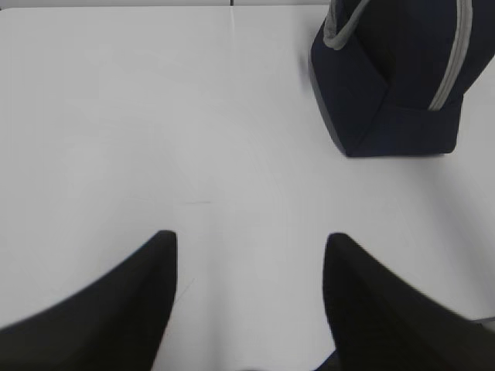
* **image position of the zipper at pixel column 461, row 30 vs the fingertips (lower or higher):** higher
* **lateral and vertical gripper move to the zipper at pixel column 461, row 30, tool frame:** right: 7.6 inches and up: 2.7 inches
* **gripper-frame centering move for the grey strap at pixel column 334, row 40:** right: 4.1 inches and up: 2.2 inches
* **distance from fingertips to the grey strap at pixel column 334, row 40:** 16.8 inches
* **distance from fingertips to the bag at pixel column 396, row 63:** 13.7 inches
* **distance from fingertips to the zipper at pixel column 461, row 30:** 13.5 inches
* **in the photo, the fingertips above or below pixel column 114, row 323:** above
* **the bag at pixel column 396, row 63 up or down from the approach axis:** up
